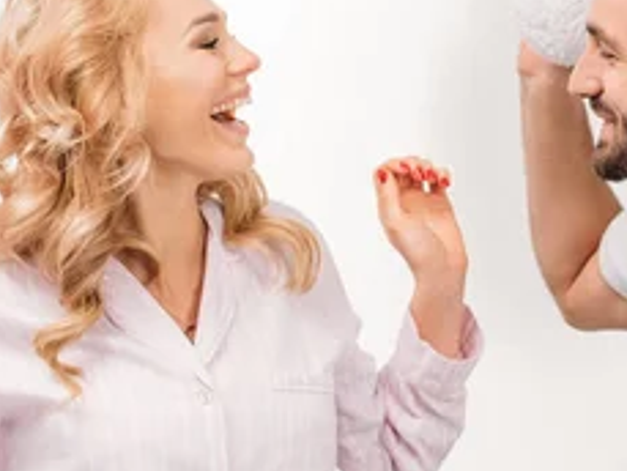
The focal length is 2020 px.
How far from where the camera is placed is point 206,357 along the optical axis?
1.87m

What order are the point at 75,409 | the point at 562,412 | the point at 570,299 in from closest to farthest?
1. the point at 75,409
2. the point at 570,299
3. the point at 562,412

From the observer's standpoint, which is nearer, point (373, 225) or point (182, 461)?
point (182, 461)

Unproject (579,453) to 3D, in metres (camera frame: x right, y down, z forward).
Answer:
(0.42, 0.34, 3.16)

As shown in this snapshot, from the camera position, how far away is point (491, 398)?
10.5ft

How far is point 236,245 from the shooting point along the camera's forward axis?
1.97 m

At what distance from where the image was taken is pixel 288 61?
3322 mm

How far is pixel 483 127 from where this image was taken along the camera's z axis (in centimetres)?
316

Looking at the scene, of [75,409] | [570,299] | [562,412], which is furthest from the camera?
[562,412]

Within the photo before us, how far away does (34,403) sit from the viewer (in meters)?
1.81

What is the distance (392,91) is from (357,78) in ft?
0.22

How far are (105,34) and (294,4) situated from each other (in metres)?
1.46

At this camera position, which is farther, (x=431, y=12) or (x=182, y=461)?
(x=431, y=12)

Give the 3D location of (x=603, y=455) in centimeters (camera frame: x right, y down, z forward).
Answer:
(45, 34, 314)

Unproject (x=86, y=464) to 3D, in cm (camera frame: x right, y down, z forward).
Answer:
(-20, 20, 181)

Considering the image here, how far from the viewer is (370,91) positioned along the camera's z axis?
3.26 meters

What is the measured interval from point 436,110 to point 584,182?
106cm

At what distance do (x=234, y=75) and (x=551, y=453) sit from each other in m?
1.44

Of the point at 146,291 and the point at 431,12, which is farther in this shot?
the point at 431,12

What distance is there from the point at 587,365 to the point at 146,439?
1.43 m

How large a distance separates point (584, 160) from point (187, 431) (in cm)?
57

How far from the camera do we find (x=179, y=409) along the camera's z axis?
1.83m

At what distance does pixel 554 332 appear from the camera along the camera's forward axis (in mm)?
3142
